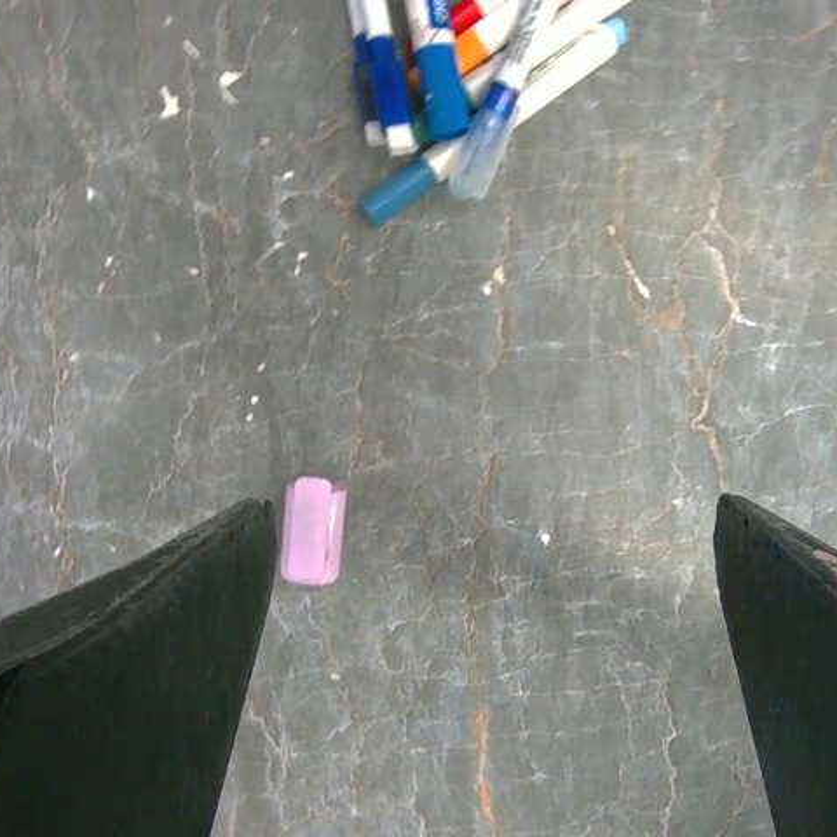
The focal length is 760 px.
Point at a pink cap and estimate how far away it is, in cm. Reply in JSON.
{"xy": [313, 496], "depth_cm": 29.4}
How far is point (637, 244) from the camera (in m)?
0.308
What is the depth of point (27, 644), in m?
0.080
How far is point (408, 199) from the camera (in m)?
0.293
